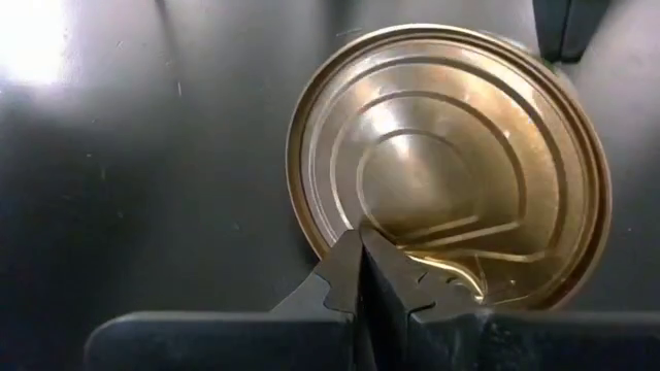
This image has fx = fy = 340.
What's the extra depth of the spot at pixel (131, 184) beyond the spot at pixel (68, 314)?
2.6 centimeters.

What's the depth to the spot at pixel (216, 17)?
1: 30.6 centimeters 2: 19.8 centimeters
2

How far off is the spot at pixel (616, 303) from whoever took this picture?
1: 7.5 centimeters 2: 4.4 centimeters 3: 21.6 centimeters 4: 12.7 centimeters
4

